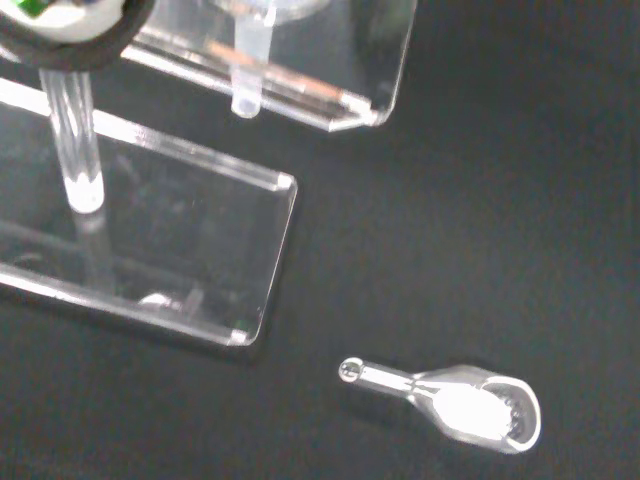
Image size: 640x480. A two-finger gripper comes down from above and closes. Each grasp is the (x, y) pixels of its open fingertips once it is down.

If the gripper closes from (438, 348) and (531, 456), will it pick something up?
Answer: Yes

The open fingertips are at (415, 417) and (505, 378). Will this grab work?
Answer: No

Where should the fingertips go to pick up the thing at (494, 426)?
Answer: [[455, 447], [467, 350]]

